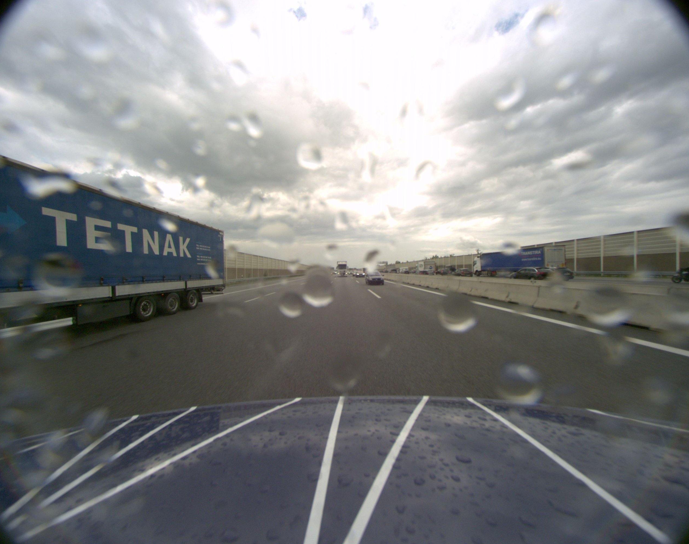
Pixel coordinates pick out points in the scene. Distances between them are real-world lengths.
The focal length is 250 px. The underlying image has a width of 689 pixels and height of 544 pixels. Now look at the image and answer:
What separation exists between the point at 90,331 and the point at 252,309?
5107mm

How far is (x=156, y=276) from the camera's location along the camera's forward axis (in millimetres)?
8819

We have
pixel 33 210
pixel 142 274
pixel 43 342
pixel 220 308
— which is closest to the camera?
pixel 33 210

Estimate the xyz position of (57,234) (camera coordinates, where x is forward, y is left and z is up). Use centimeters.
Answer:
(580, 680, 89)

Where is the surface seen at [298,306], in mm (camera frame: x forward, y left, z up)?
(11859, 2214, -1646)

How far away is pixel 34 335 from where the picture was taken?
17.5ft

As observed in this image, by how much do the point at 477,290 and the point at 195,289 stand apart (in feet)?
44.9

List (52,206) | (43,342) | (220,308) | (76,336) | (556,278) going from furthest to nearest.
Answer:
(556,278) > (220,308) > (76,336) > (43,342) > (52,206)

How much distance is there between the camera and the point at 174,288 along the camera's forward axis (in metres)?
9.82

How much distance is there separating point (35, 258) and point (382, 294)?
14319 mm

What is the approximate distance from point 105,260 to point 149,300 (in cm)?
208

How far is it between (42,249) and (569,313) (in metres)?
13.8

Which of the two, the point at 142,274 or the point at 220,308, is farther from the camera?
the point at 220,308

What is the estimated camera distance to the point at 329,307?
11.3m

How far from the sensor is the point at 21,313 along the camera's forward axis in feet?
16.7

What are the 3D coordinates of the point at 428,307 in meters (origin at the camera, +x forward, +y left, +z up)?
(10.41, -3.52, -1.50)

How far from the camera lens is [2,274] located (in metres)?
4.84

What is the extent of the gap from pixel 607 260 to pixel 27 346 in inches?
2122

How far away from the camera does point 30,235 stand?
5304 millimetres

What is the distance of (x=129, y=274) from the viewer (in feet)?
25.2

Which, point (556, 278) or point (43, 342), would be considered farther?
point (556, 278)

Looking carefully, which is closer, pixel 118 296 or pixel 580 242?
pixel 118 296

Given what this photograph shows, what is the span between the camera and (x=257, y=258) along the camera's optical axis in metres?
56.1
